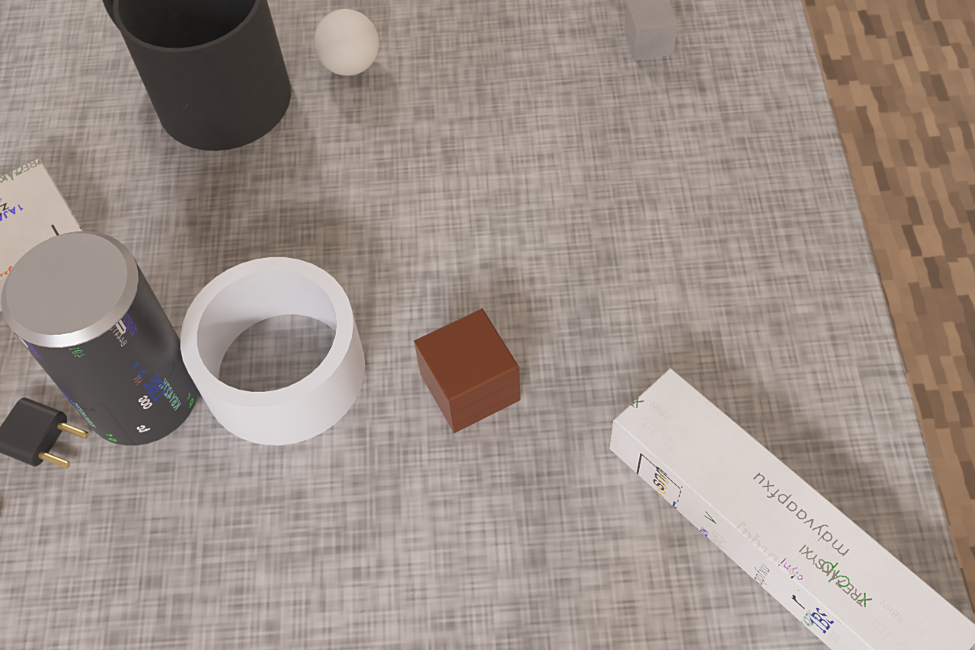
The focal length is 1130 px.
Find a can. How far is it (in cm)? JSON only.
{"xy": [100, 336], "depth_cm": 53.2}
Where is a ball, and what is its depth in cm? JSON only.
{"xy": [346, 42], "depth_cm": 72.9}
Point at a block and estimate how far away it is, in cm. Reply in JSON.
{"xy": [468, 370], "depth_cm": 59.9}
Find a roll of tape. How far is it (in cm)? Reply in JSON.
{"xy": [255, 304], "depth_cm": 65.3}
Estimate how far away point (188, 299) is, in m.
0.68
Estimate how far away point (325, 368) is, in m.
0.60
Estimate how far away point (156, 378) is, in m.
0.59
